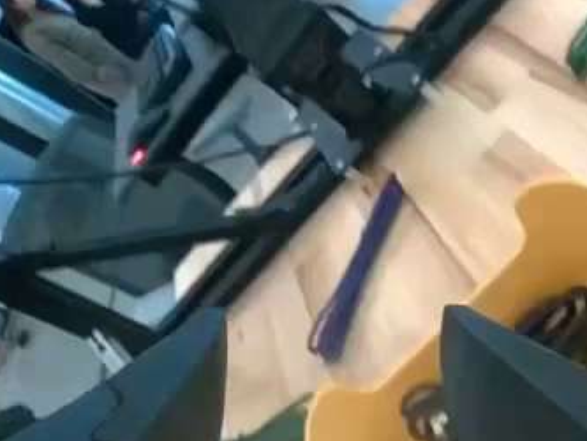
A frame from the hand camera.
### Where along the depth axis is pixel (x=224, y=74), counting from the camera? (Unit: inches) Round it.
40 inches.

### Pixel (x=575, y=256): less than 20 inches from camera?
Yes.

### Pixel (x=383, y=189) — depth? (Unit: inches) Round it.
Depth: 20 inches.

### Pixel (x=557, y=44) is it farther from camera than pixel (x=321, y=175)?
No.

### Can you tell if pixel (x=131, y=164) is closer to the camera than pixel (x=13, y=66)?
Yes.

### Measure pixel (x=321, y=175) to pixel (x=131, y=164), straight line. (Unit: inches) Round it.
Estimated: 23 inches.

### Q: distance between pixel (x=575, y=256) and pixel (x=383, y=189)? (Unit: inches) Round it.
Roughly 8 inches.

